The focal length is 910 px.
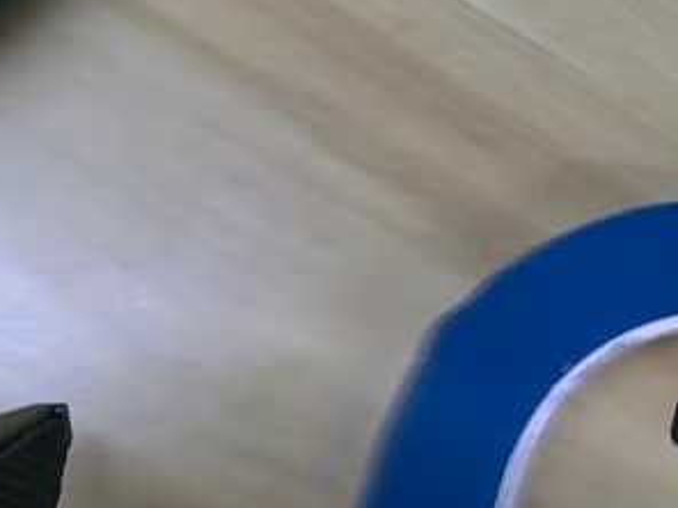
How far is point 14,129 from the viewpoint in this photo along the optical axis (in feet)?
0.414

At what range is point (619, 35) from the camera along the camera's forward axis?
158 millimetres

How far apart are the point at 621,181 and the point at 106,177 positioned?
0.266 ft

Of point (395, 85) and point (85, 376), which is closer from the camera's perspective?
point (85, 376)

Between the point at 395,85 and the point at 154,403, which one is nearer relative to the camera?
the point at 154,403

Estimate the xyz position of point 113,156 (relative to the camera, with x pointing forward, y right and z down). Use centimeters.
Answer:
(12.9, -3.2, -1.4)

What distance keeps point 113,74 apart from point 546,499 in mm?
88

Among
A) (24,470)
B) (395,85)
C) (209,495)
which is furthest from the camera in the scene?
(395,85)

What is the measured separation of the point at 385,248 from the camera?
0.136 meters

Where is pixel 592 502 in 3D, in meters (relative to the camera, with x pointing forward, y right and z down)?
(0.130, 0.037, 0.036)

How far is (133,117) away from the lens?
132 millimetres

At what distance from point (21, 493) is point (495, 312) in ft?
0.240

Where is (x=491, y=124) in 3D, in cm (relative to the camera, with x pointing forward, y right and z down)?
(14.7, 2.4, -2.0)

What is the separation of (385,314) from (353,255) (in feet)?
0.033

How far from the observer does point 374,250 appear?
0.446 feet

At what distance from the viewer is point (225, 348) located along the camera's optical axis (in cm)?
12.6

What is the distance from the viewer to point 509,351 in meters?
0.130

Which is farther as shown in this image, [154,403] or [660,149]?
[660,149]

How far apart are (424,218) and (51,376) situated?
0.060 meters

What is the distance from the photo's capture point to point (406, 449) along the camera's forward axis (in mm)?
124

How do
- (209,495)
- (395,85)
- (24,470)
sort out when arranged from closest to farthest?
(24,470) → (209,495) → (395,85)

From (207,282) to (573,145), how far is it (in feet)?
0.209

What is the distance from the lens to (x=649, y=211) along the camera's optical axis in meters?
0.140
